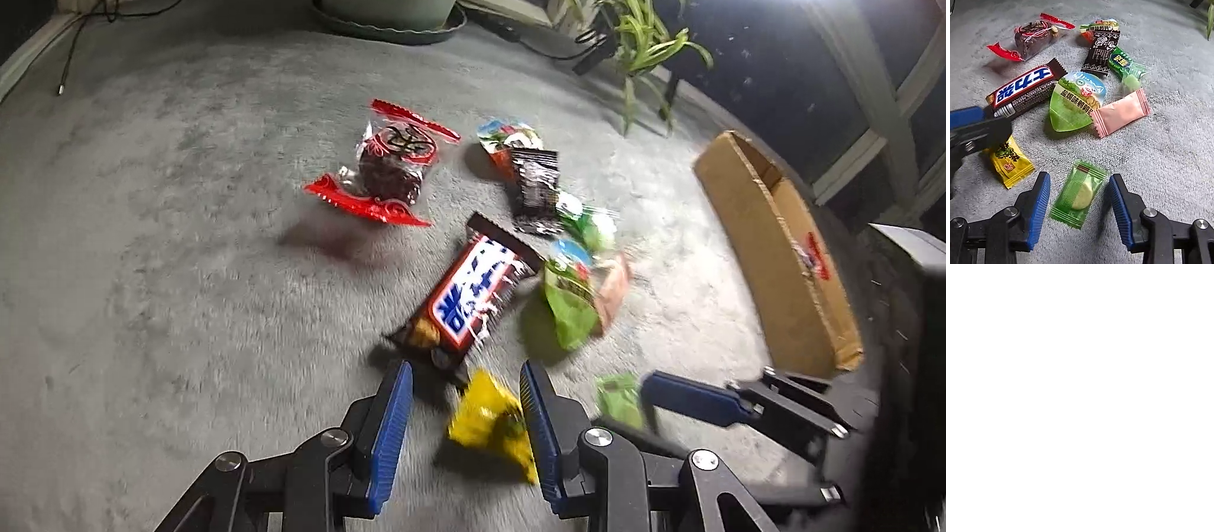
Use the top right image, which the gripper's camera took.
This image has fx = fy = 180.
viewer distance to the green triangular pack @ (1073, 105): 134 millimeters
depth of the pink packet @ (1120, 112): 137 millimeters
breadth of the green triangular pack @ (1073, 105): 35 millimeters
